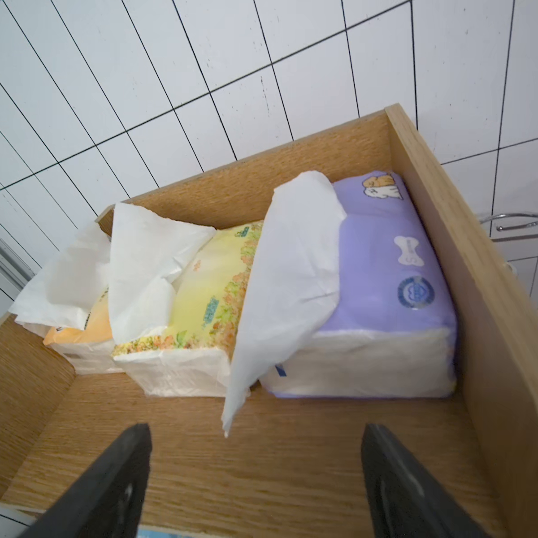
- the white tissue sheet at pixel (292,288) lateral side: right
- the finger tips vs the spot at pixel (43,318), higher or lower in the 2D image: lower
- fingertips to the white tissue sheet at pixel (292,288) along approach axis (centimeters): 7.4
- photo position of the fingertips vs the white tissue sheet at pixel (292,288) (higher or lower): lower
